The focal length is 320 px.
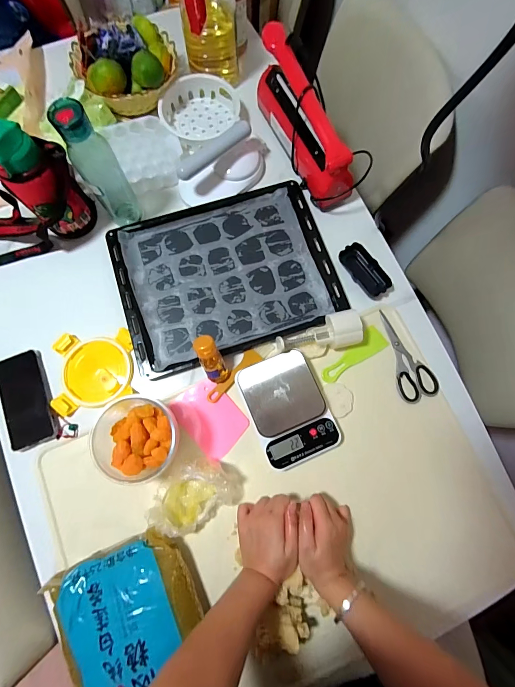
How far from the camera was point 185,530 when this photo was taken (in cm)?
49.6

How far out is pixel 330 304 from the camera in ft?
1.973

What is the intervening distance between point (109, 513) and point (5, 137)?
1.943 ft

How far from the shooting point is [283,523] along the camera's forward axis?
0.467m

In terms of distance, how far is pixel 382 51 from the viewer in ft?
2.283

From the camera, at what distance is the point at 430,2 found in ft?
2.008

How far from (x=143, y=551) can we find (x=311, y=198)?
686 millimetres

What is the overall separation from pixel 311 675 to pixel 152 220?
2.627ft

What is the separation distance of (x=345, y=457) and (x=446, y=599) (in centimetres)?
25.1

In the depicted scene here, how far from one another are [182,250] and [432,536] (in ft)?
2.205

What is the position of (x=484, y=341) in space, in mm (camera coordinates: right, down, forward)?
(538, -5, 771)

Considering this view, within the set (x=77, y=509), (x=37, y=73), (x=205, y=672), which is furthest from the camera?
(x=37, y=73)

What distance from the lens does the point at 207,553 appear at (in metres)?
0.518

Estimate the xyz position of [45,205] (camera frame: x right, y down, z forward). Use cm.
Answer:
(-36.0, -23.4, 55.2)

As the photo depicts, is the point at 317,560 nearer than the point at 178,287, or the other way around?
the point at 317,560

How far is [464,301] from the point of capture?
78.5 centimetres

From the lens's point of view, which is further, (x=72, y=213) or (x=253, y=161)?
(x=253, y=161)

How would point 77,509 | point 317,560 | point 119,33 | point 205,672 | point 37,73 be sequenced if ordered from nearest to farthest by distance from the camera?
1. point 205,672
2. point 317,560
3. point 77,509
4. point 119,33
5. point 37,73

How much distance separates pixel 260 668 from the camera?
47.4 centimetres

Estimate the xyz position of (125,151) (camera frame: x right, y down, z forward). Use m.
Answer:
(-0.261, -0.378, 0.640)

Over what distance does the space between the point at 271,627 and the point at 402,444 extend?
345 mm

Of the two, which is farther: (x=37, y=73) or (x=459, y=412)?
(x=37, y=73)

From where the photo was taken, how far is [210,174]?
2.149 feet
